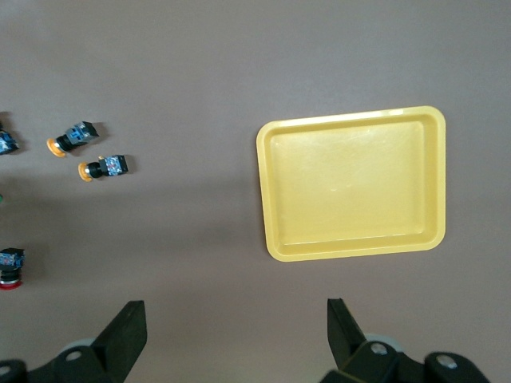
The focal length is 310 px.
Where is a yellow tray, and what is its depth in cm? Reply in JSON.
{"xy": [355, 183], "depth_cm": 58.8}
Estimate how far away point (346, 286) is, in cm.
62.4
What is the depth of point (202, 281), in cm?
63.5
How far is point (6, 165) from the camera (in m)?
0.611
